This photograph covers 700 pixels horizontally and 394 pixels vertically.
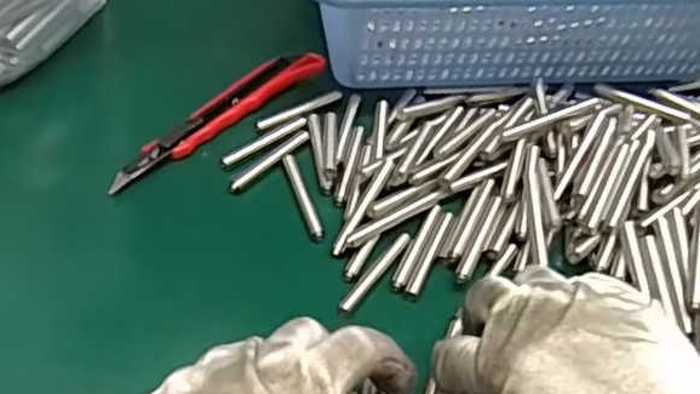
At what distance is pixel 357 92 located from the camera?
47.7 cm

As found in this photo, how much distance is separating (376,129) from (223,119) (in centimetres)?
8.8

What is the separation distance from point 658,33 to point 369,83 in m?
0.18

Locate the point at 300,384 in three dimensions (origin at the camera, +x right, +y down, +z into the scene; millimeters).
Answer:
(-18, 68, 281)

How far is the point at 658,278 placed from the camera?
1.235 feet

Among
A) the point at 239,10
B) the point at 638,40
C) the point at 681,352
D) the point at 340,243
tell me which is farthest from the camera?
the point at 239,10

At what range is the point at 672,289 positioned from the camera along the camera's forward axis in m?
0.37

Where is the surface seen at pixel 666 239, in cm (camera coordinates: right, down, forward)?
(15.7, 2.1, 38.6)

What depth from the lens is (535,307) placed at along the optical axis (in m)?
0.29

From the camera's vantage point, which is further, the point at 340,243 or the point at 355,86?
the point at 355,86

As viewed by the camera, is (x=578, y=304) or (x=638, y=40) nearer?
(x=578, y=304)

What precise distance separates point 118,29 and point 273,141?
0.48 metres

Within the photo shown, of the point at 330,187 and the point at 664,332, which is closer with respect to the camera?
the point at 664,332

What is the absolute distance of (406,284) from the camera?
382mm

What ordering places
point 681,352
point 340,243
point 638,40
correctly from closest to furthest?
1. point 681,352
2. point 340,243
3. point 638,40

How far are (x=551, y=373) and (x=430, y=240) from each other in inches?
5.60

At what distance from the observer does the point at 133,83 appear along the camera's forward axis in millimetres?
848

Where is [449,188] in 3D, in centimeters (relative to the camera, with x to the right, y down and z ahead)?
(5.4, -0.5, 41.8)

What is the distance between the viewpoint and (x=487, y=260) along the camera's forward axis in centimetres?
39.5

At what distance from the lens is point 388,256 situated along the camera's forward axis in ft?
1.29

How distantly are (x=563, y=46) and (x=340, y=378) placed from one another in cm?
28.7

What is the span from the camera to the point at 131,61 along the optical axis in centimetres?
85.1

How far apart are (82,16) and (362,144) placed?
195 mm
